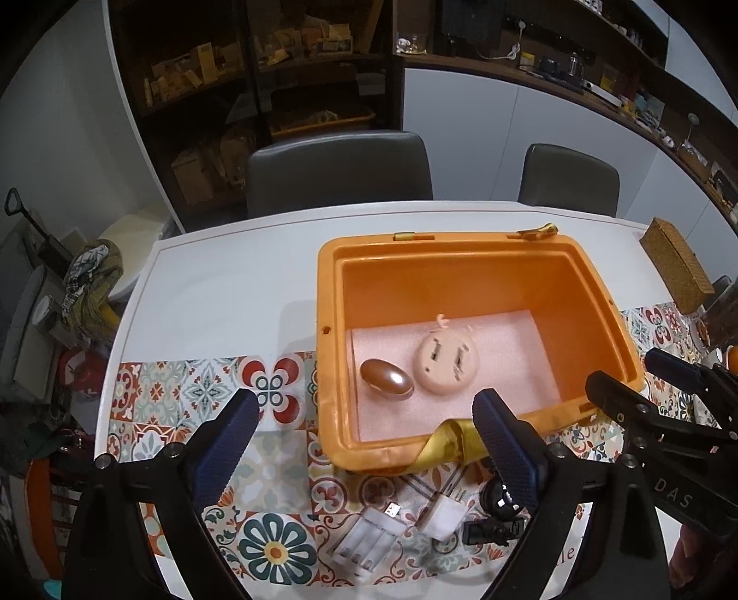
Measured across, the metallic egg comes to three centimetres.
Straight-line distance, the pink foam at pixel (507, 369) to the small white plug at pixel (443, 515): nineteen centimetres.
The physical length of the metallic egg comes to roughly six centimetres.
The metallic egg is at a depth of twenty-eight centimetres.
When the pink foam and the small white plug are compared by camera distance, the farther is the pink foam.
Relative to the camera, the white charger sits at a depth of twenty-two centimetres.
